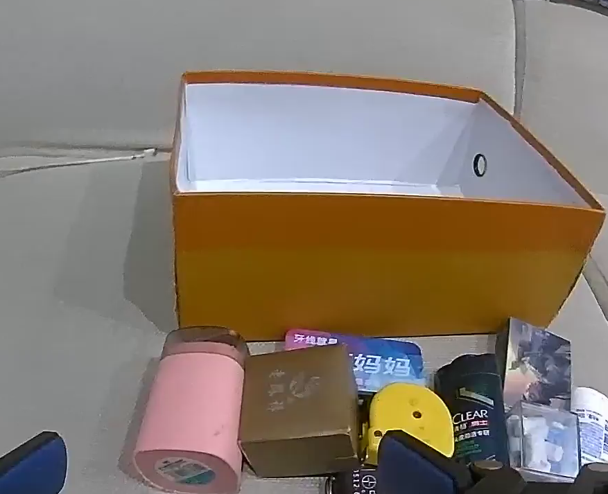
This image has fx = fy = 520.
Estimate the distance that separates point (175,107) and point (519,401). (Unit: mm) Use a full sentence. The distance from point (175,107) to point (519,401) is 510mm.
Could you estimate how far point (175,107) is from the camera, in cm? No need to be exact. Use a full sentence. The distance from the camera to point (175,107) is 62cm.
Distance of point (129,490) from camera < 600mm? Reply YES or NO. YES
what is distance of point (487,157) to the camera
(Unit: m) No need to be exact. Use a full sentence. From the lens, point (487,157) is about 0.50m away.
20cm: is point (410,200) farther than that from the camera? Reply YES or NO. YES
